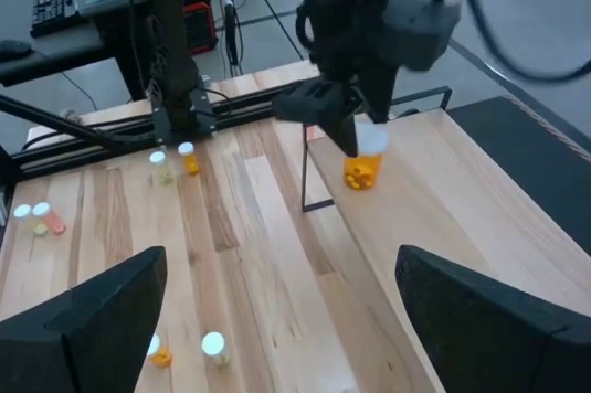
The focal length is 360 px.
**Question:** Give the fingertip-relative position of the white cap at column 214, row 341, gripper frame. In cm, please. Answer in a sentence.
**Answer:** The white cap at column 214, row 341 is 5.1 cm left, 24.2 cm down and 23.3 cm forward.

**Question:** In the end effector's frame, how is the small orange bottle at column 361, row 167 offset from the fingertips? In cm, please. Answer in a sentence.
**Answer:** The hand-frame displacement from the fingertips to the small orange bottle at column 361, row 167 is 11.3 cm right, 4.9 cm down and 28.8 cm forward.

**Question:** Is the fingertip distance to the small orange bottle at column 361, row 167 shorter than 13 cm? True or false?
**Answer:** false

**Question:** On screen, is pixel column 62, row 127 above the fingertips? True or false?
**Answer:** True.

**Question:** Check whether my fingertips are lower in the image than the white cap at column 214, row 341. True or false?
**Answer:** False.

